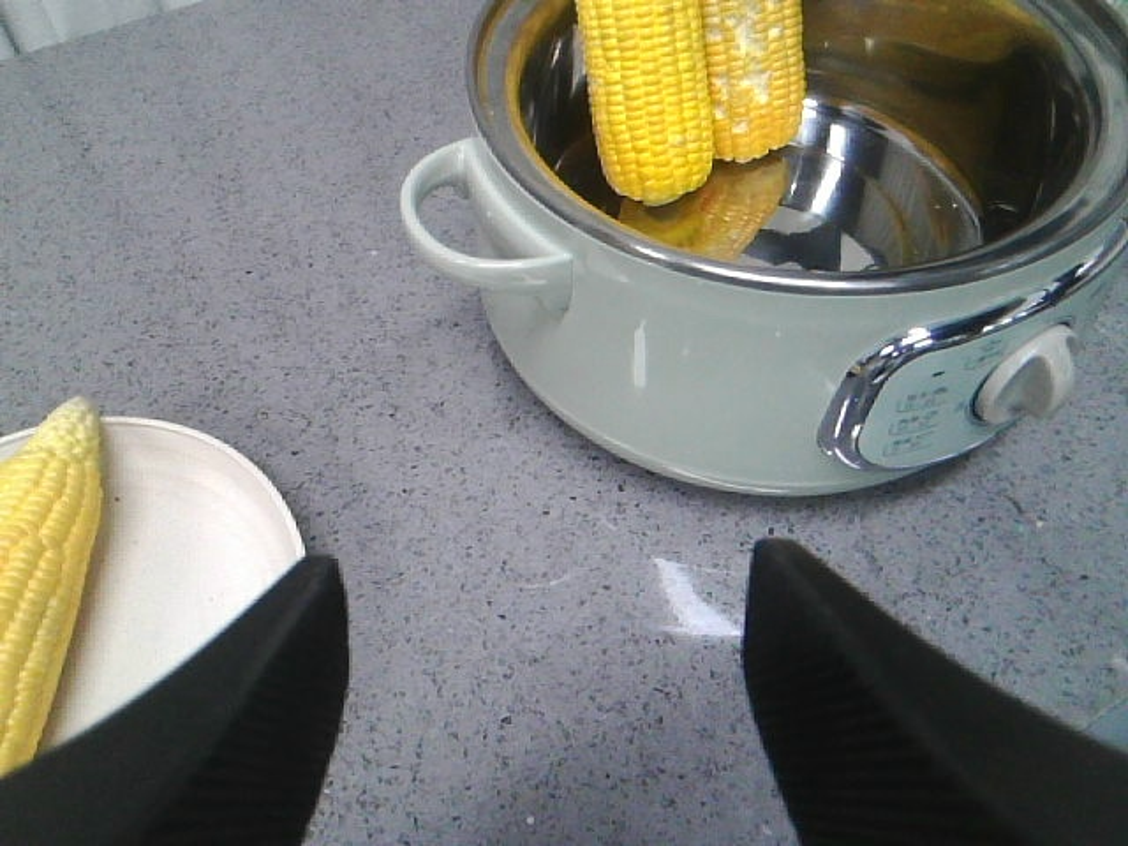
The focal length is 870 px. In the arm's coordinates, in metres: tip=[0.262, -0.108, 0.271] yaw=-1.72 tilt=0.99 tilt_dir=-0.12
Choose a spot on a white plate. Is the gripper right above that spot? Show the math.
White plate: pixel (198, 533)
Where the gripper would land: (557, 841)
Error right in the image ≈ -0.140 m
Error up in the image ≈ 0.109 m
Image right, in the arm's axes = (cos(yaw), sin(yaw)) = (cos(-1.72), sin(-1.72)) = (-0.149, -0.989)
Image up, in the arm's axes = (-sin(yaw), cos(yaw)) = (0.989, -0.149)
Move = error right × image right + error up × image up = -0.140 × (-0.149, -0.989) + 0.109 × (0.989, -0.149) = (0.129, 0.122) m
Target = tip + move = (0.262, -0.108) + (0.129, 0.122) = (0.391, 0.014) m
Distance to move = √(0.129² + 0.122²) = 0.178 m
Lined up (within 0.02 m)? 0.178 ≥ 0.02, so no
